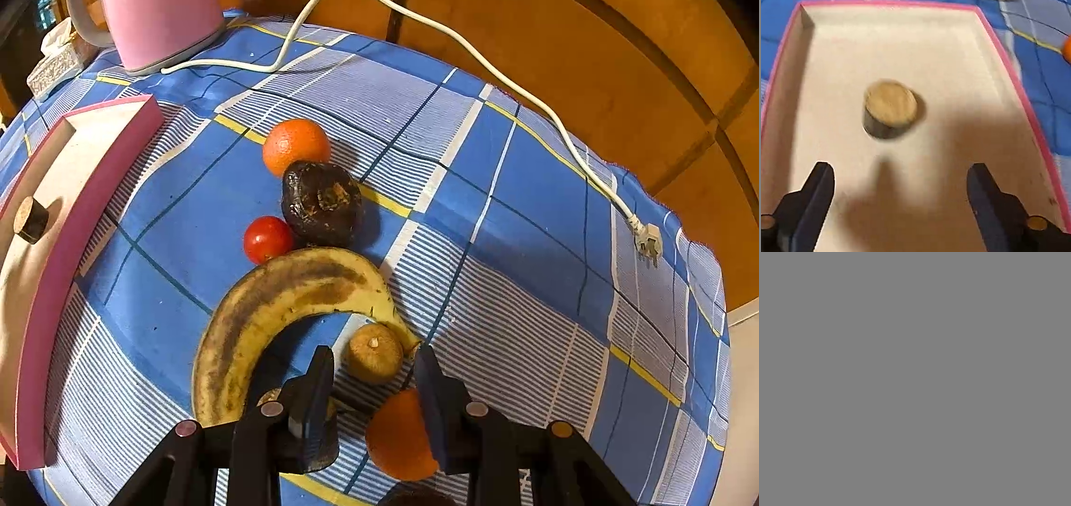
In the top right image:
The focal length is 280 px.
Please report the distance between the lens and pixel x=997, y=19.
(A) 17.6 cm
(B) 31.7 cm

(B) 31.7 cm

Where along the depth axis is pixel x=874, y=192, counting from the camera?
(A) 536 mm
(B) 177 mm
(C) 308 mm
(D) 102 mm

(B) 177 mm

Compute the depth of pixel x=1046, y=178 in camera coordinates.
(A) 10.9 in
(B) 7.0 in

(B) 7.0 in

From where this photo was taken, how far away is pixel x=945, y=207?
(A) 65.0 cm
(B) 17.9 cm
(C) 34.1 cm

(B) 17.9 cm

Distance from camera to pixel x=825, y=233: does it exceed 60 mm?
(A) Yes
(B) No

(A) Yes

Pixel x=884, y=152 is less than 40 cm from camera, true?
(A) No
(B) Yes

(B) Yes

